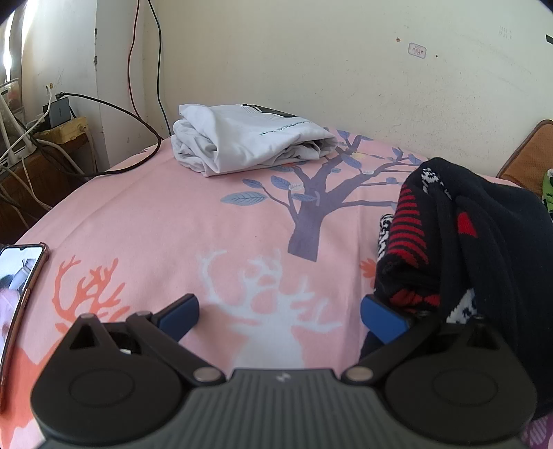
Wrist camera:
closer one? point (471,247) / point (243,29) -> point (471,247)
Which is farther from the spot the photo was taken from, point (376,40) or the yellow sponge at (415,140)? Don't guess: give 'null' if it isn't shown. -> null
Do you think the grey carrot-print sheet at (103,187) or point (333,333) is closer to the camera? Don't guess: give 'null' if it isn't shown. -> null
